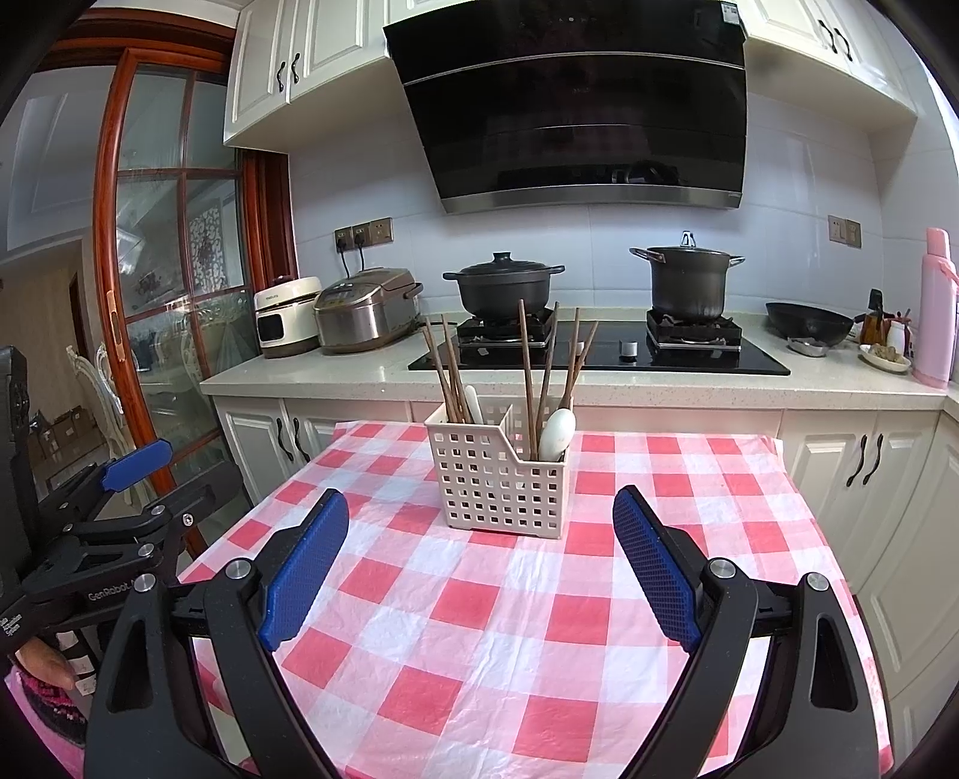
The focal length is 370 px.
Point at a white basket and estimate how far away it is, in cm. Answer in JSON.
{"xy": [491, 488], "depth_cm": 39.1}
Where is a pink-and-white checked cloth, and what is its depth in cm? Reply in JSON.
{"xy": [444, 653], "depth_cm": 26.8}
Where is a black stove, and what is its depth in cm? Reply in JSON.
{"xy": [621, 344], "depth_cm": 66.7}
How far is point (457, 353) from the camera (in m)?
0.834
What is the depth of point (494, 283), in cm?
79.6
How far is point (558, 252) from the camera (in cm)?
107.2
